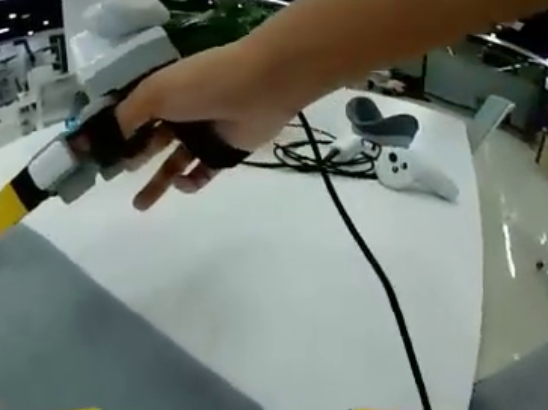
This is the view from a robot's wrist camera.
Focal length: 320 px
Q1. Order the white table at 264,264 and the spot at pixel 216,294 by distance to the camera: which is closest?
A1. the spot at pixel 216,294

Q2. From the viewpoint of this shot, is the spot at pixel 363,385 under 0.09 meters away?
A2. no

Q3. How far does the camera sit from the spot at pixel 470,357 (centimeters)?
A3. 19.9 centimeters

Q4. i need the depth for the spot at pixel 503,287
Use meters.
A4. 1.465 meters

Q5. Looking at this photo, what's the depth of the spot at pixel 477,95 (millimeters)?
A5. 5353 millimeters

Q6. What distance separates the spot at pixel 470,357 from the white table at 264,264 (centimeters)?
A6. 19.8 centimeters

